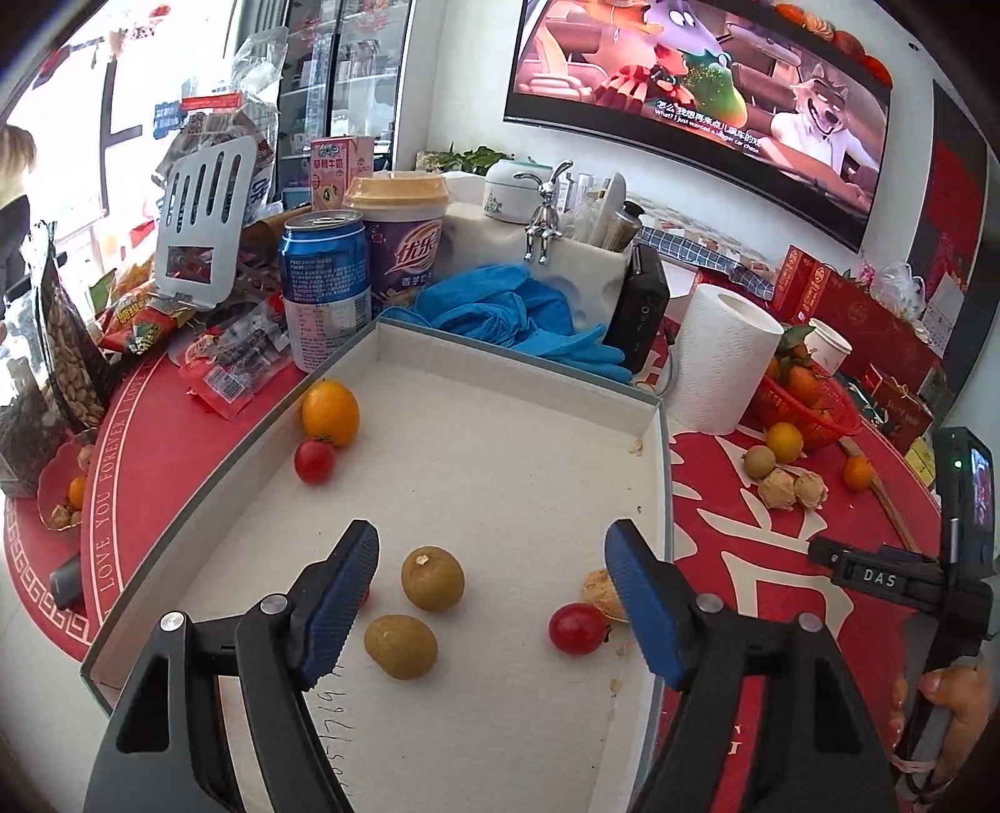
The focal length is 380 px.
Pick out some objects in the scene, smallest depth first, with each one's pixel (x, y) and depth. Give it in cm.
brown kiwi fruit: [404, 647]; 11.9 cm
red cherry tomato: [575, 628]; 13.6 cm
brown kiwi fruit: [432, 579]; 14.0 cm
red cherry tomato: [314, 461]; 18.4 cm
orange fruit: [330, 411]; 19.6 cm
metal slotted spatula: [207, 189]; 19.8 cm
blue aluminum can: [324, 261]; 20.6 cm
white shallow box: [517, 466]; 22.3 cm
white paper towel roll: [725, 343]; 22.9 cm
orange fruit: [784, 439]; 24.7 cm
orange fruit: [802, 384]; 25.6 cm
blue rubber glove: [584, 351]; 27.7 cm
blue rubber glove: [479, 285]; 27.9 cm

